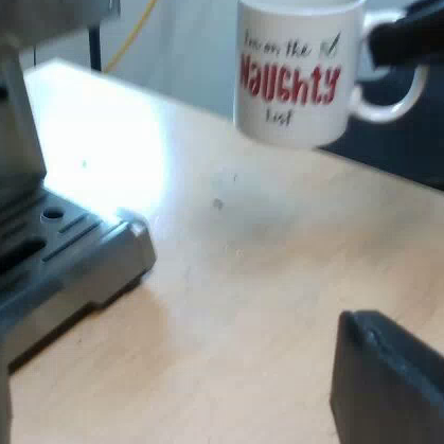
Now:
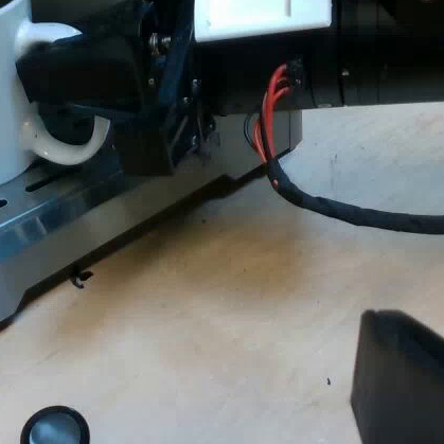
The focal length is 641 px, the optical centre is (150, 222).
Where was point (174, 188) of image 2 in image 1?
[45, 320]
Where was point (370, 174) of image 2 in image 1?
[218, 278]
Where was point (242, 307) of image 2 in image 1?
[111, 413]
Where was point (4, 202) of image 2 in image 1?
out of view
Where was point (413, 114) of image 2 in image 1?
[254, 220]
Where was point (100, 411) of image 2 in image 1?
out of view
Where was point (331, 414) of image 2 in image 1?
out of view
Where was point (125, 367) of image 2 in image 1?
out of view
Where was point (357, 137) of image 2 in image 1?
[208, 246]
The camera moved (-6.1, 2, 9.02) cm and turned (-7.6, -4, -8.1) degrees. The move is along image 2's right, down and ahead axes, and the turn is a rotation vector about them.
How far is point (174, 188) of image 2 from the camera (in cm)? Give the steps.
In image 1: (45, 320)
Lens distortion: small
Corrected for the turn = (45, 320) rotated by (7.6, 4, 8.1) degrees = (85, 222)
Shift in x = 85 - 174 = -89 px
Pixels from centre = 85 - 150 = -65 px
Depth = (focal length * move right - pixels from centre * move ahead) / shift = (641 * (-6.1) - (-65) * 9.02) / (-89) = (-3910.1 - (-586.3)) / (-89) = -3323.8 / (-89) = 37.3 cm
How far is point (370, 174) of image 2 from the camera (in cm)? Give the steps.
In image 1: (218, 278)
Lens distortion: small
Corrected for the turn = (218, 278) rotated by (7.6, 4, 8.1) degrees = (261, 205)
Shift in x = 261 - 370 = -109 px
Pixels from centre = 261 - 150 = 111 px
Depth = (focal length * move right - pixels from centre * move ahead) / shift = (641 * (-6.1) - 111 * 9.02) / (-109) = (-3910.1 - 1001.22) / (-109) = -4911.32 / (-109) = 45.1 cm
